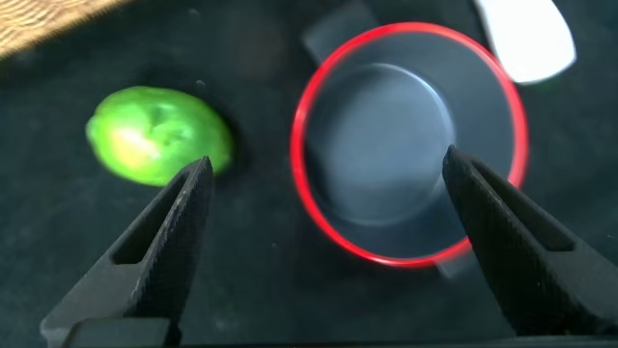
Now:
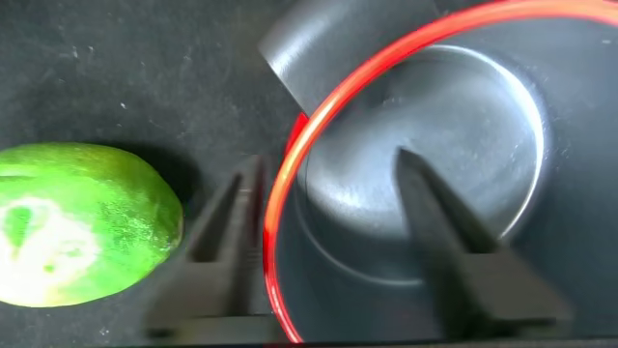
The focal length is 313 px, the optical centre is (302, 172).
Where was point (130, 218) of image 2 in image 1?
[210, 129]
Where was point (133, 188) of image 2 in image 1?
[212, 115]
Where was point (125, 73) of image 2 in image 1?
[204, 65]
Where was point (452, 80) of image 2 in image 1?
[392, 87]
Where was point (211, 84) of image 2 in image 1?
[255, 76]
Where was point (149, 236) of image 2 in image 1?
[217, 142]
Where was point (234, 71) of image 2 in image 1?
[269, 70]
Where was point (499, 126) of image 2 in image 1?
[421, 116]
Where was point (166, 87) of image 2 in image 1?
[227, 75]
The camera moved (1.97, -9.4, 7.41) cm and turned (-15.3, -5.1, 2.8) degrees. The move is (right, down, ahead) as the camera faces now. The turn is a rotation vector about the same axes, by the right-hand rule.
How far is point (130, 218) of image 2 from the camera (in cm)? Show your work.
Same point in image 1: (210, 129)
Lens distortion: small
With the camera's turn undone = (210, 129) rotated by (15.3, 5.1, -2.8) degrees = (230, 45)
Shift in y = 45 - 218 = -173 px
Pixels from centre = 45 - 172 = -127 px
Depth = (focal length * move down - pixels from centre * move ahead) / shift = (313 * (-9.4) - (-127) * 7.41) / (-173) = (-2942.2 - (-941.07)) / (-173) = -2001.13 / (-173) = 11.6 cm
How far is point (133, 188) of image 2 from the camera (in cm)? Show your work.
Same point in image 1: (212, 115)
Lens distortion: small
With the camera's turn undone = (212, 115) rotated by (15.3, 5.1, -2.8) degrees = (230, 29)
Shift in y = 29 - 188 = -159 px
Pixels from centre = 29 - 172 = -143 px
Depth = (focal length * move down - pixels from centre * move ahead) / shift = (313 * (-9.4) - (-143) * 7.41) / (-159) = (-2942.2 - (-1059.63)) / (-159) = -1882.57 / (-159) = 11.8 cm
